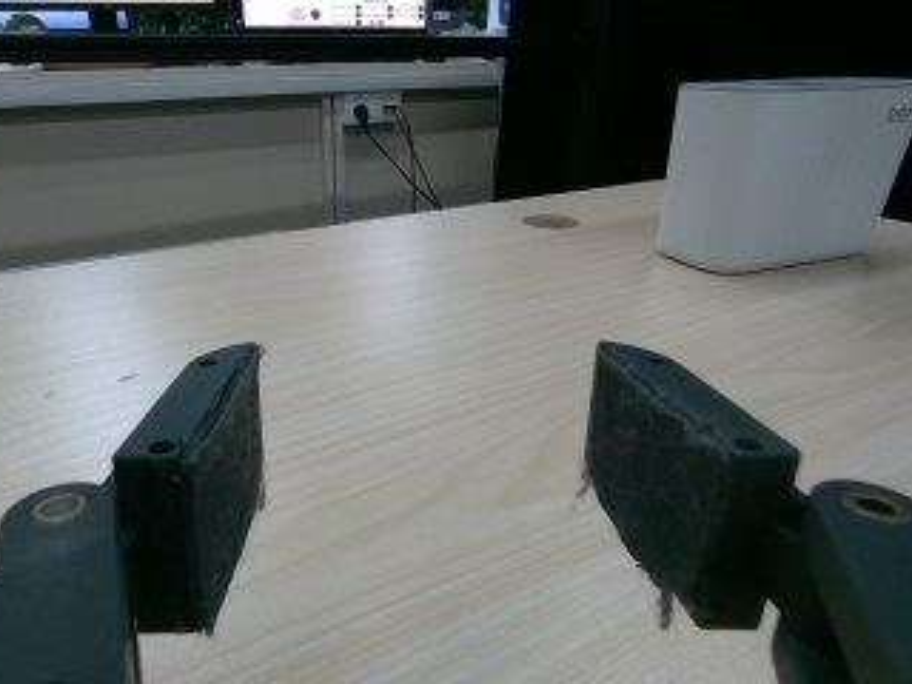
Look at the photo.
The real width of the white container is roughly 14.4 cm.
